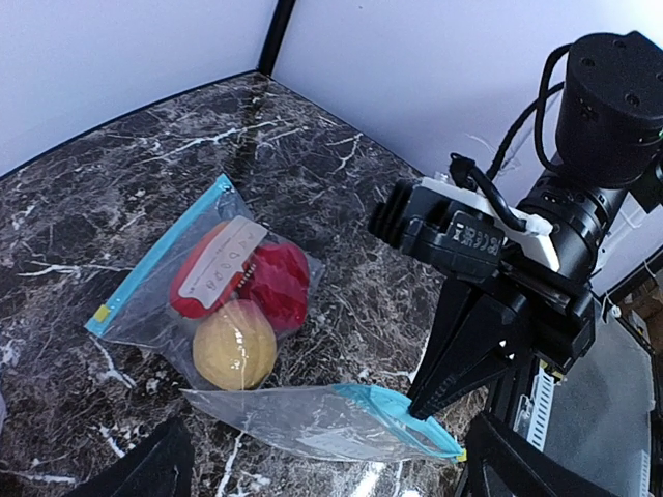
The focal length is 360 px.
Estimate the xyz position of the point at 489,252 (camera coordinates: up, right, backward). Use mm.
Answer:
(-1, 65, -129)

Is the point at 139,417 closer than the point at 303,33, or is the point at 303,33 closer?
the point at 139,417

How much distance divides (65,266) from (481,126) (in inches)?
28.94

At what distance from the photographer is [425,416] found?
18.0 cm

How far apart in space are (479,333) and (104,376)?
1.048ft

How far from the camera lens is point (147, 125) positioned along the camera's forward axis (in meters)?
0.51

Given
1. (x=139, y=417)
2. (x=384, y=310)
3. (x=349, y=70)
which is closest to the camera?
(x=139, y=417)

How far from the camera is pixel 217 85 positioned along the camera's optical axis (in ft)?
2.15

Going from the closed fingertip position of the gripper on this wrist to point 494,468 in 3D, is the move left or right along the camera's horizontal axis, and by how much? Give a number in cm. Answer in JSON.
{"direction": "right", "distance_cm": 4.3}

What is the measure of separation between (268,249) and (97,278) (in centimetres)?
19.8

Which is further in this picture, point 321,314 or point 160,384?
point 321,314

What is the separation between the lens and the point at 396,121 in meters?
0.74

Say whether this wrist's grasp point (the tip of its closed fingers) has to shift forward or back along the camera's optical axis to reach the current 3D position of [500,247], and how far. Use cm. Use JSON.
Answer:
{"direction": "forward", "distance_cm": 3.9}

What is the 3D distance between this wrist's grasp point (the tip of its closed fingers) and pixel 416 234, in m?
0.07

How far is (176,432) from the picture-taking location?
0.08 m

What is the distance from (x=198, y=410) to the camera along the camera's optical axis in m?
0.30

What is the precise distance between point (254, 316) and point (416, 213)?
0.21 m

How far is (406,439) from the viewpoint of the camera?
0.19 meters

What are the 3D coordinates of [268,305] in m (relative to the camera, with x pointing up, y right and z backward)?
(-0.052, -0.049, -0.323)

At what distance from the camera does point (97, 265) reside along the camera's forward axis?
1.133 ft

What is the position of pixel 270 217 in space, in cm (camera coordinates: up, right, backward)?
(4.3, -7.0, -48.0)

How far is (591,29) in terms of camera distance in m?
0.41

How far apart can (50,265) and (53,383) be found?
0.14 meters

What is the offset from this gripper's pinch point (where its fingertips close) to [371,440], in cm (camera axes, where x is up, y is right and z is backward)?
(-6.2, 2.7, -10.1)

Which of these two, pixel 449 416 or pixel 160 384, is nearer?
pixel 160 384

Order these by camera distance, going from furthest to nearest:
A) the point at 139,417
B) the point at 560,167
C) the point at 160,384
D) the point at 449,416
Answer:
the point at 449,416
the point at 160,384
the point at 139,417
the point at 560,167
